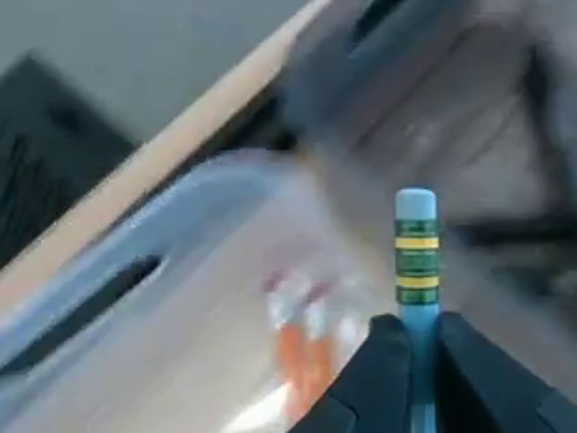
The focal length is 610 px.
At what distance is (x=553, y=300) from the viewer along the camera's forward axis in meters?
0.22

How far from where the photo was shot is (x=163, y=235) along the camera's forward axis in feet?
0.78

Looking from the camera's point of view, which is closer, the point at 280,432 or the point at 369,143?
the point at 280,432

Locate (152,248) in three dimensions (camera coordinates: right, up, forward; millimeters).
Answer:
(-50, -12, 236)

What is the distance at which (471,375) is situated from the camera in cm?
7.6

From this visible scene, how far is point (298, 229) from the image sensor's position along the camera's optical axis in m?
0.24

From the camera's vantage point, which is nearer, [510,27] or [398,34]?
[398,34]

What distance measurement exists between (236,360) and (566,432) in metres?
0.17

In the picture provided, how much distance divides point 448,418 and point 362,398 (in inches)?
0.73

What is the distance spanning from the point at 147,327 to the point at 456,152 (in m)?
0.14

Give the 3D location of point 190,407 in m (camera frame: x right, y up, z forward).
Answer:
(-0.035, -0.069, 0.222)

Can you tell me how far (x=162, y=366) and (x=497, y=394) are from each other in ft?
0.58

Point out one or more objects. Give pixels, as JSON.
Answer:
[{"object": "pencil", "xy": [414, 261]}]

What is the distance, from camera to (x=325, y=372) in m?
0.22

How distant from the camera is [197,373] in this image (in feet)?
0.74

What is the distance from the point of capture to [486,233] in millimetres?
231

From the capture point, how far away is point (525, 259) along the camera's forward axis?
226mm
